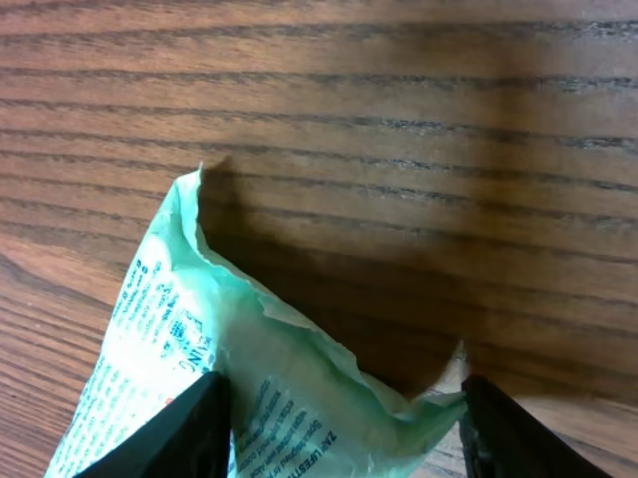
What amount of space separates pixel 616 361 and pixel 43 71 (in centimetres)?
15.0

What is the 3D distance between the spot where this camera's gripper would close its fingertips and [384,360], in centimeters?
1.3

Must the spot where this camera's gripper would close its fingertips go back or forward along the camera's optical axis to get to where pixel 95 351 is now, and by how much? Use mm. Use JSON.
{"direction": "forward", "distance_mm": 42}

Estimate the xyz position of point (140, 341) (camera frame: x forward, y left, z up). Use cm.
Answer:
(10.6, 4.2, -2.4)

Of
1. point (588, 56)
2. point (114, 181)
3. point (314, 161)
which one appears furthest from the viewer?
point (114, 181)

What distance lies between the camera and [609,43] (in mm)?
70

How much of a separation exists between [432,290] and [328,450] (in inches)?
1.55

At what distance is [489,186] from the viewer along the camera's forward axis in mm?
84

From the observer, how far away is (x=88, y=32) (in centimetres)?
10.5

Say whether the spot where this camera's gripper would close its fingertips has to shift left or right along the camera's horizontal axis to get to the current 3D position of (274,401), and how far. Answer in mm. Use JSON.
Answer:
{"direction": "left", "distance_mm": 17}

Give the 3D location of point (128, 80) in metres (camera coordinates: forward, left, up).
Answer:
(0.105, 0.045, 0.038)

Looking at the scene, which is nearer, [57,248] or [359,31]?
[359,31]

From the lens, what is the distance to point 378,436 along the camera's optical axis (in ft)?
0.27

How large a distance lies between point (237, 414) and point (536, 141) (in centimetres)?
8.2

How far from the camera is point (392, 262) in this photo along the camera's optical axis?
0.10 metres

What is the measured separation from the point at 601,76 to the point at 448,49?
28 millimetres

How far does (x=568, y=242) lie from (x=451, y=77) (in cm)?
4.0

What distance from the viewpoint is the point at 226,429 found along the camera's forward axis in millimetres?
95

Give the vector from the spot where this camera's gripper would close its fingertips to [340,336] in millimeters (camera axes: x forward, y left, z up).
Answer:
(11, 3, 11)

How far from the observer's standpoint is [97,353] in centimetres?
13.6

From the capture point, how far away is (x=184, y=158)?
106 mm

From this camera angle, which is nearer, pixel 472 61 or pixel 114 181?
pixel 472 61

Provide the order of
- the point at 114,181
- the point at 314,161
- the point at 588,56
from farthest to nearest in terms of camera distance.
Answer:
the point at 114,181, the point at 314,161, the point at 588,56

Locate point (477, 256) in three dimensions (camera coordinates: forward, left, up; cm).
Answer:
(8.8, -3.4, -0.4)

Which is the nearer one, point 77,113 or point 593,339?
point 593,339

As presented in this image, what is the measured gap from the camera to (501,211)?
84 mm

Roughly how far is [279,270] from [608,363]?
0.247 ft
